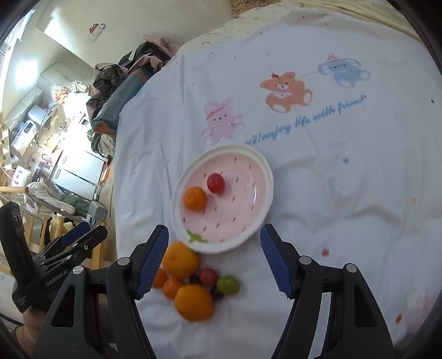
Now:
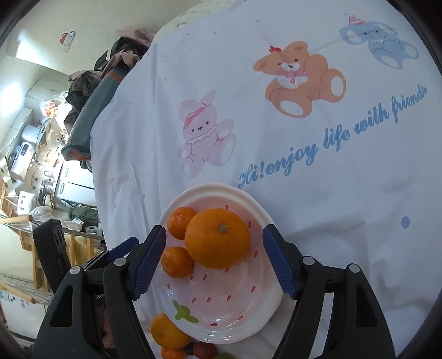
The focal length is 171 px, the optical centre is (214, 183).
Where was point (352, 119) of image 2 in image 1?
[312, 113]
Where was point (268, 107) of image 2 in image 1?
[265, 107]
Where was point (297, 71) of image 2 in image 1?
[286, 89]
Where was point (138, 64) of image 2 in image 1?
[164, 69]
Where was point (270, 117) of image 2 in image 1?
[266, 113]
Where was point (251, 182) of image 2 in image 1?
[252, 144]
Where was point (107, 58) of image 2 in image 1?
[130, 58]
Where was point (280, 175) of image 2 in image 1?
[270, 140]
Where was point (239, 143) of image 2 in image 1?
[246, 126]
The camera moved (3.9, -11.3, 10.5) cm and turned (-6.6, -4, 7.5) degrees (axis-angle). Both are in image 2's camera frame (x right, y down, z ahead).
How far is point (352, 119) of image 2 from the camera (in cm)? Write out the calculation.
In image 1: (312, 113)
Lens distortion: too large to triangulate
Estimated depth ≈ 11.5 cm
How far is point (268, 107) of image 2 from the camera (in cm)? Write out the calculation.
In image 1: (265, 107)
Lens distortion: too large to triangulate
Estimated depth ≈ 18.3 cm
